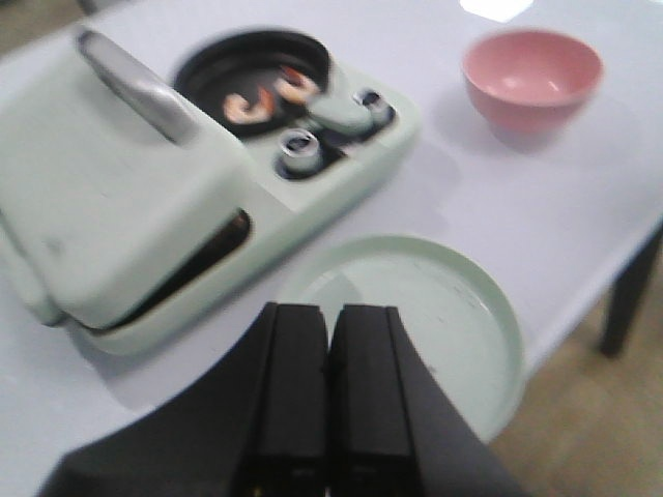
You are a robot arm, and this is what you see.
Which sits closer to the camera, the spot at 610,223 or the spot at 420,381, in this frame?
the spot at 420,381
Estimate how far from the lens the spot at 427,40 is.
approximately 68.2 centimetres
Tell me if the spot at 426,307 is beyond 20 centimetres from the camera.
yes
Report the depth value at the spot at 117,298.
approximately 33.5 centimetres
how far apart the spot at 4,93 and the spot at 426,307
approximately 64.0 centimetres
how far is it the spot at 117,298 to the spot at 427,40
approximately 52.8 centimetres
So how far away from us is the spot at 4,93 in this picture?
approximately 69.1 centimetres
